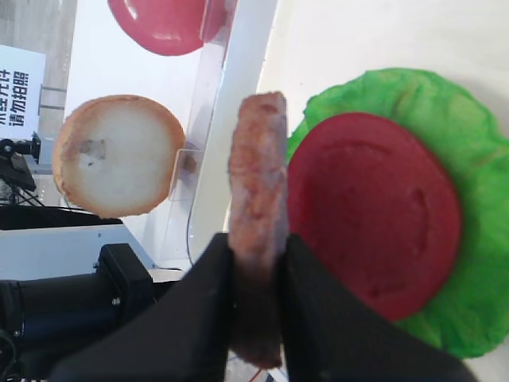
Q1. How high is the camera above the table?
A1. around 15.8 centimetres

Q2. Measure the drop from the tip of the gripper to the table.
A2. around 8.0 centimetres

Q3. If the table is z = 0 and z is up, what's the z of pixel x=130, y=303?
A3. around 0.0 centimetres

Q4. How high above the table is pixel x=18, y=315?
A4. around 9.4 centimetres

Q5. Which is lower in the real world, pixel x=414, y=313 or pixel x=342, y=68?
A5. pixel x=342, y=68

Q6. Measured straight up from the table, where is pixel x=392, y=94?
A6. around 2.1 centimetres

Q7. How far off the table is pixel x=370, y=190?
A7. around 3.0 centimetres

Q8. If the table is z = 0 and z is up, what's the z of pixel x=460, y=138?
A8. around 2.2 centimetres

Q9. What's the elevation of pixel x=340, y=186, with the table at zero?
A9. around 3.0 centimetres

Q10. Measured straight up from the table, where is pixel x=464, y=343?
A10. around 2.4 centimetres

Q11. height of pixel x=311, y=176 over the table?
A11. around 3.0 centimetres

